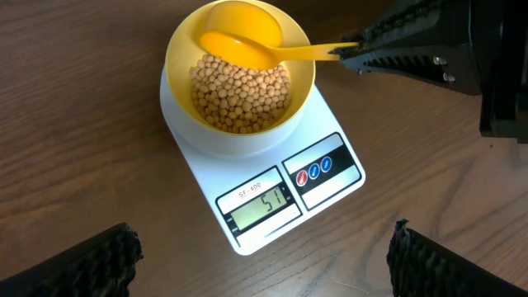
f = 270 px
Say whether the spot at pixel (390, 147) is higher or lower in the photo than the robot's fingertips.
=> higher
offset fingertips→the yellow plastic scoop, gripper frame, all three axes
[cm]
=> 1.6 left, 6.0 up, 12.7 forward
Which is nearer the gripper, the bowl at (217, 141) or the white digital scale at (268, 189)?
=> bowl
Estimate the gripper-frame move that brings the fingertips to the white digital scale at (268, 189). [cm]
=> 0.3 right, 7.5 down, 14.2 forward
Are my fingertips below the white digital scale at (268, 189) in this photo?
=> yes
